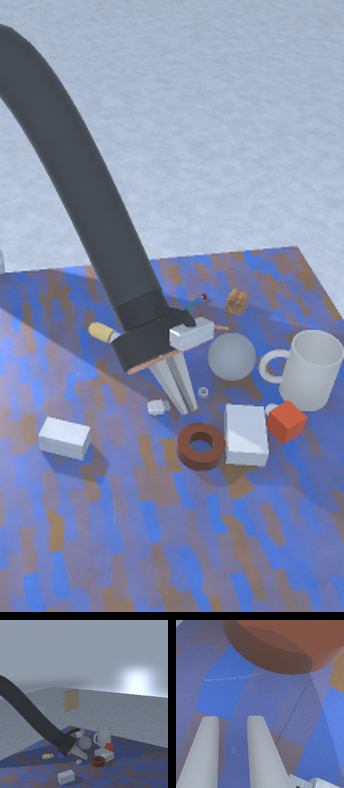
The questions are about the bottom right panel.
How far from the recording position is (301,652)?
0.340 feet

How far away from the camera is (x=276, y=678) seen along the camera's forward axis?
120 millimetres

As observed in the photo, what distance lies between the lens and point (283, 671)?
0.119 m

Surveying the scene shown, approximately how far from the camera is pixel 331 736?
0.116 m

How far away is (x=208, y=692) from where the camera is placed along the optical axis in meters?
0.113

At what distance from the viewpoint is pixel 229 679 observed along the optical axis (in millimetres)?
116
